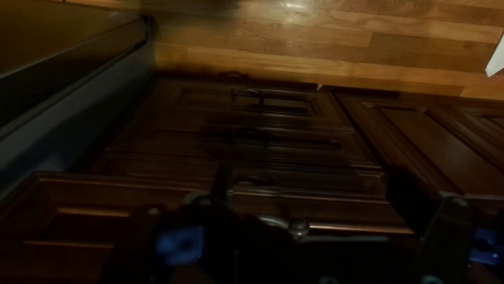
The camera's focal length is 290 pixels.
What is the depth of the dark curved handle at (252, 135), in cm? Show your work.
True span ≈ 9.0 cm
Edges: (227, 134), (269, 137)
Span in pixels = √((269 − 227)² + (137 − 134)²) = 42 px
Depth = focal length × true span ÷ span in pixels = 290 × 9.0 ÷ 42 = 62.1 cm
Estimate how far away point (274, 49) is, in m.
0.950
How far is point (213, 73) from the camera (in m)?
0.978
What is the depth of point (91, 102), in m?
0.540
